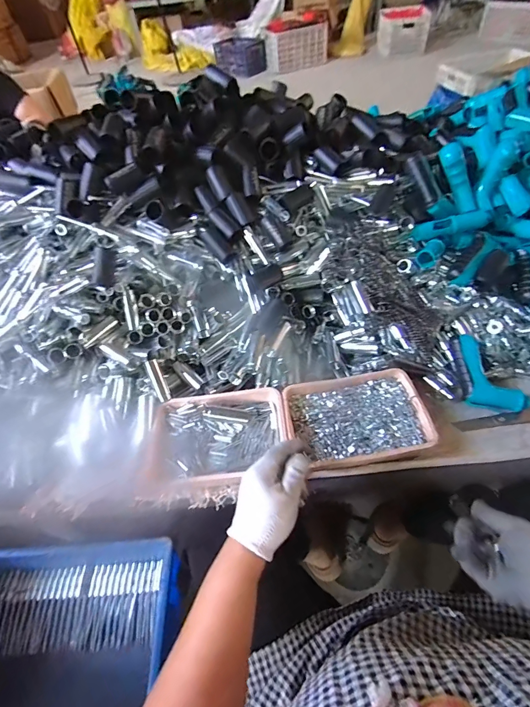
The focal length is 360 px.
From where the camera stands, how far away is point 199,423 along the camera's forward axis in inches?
21.87

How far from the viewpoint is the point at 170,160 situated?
2.124 feet

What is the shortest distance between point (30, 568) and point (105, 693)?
26.7cm

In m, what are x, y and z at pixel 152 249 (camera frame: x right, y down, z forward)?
(-0.204, -0.189, 0.648)

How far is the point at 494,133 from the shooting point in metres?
0.673

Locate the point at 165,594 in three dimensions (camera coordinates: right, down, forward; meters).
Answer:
(-0.168, 0.408, 0.604)

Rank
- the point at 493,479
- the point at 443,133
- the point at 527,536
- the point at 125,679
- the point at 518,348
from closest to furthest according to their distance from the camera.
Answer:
1. the point at 527,536
2. the point at 493,479
3. the point at 518,348
4. the point at 125,679
5. the point at 443,133

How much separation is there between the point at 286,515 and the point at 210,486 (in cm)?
17.5

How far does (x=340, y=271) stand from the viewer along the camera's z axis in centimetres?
63.7

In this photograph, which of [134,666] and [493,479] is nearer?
[493,479]

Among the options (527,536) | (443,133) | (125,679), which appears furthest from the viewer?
(443,133)

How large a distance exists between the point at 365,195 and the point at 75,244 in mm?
547

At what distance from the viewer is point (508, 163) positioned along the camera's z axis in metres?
0.651

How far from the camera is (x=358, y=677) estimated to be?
0.261 meters

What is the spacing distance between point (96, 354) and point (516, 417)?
679 mm

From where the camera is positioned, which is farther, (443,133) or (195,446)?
(443,133)

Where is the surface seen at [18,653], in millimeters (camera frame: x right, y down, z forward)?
(-449, 544, 648)

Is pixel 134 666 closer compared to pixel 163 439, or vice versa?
pixel 163 439

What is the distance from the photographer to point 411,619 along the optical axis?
353 mm

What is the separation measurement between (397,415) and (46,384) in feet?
1.780

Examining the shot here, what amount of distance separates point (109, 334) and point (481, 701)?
0.629 metres

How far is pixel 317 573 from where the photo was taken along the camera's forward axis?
2.933 feet

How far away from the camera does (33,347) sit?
1.900ft
